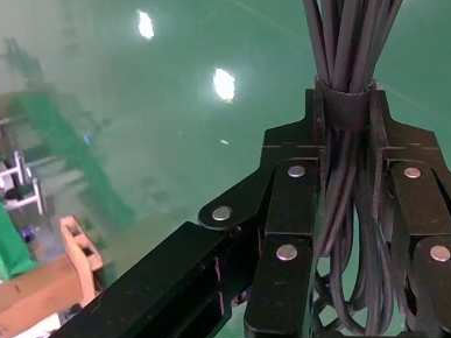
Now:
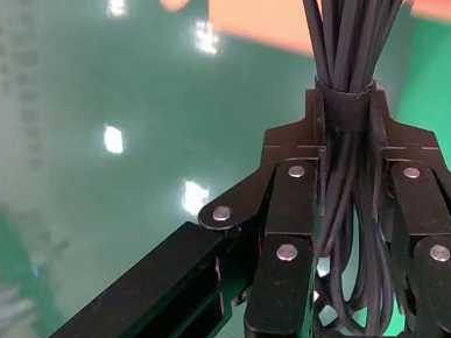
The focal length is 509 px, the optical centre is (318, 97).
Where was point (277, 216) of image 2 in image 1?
on the gripper
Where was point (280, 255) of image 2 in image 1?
on the gripper
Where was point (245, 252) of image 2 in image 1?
on the gripper
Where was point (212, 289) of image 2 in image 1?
on the gripper
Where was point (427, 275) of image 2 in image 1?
on the gripper
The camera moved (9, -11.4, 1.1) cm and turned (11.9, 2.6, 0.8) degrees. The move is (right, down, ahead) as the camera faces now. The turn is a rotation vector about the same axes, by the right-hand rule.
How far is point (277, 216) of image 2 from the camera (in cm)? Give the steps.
Same point in image 1: it moves with the camera, so can't triangulate
Depth ≈ 10.7 cm
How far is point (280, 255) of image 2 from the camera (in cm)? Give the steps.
Same point in image 1: it moves with the camera, so can't triangulate
Depth ≈ 9.5 cm
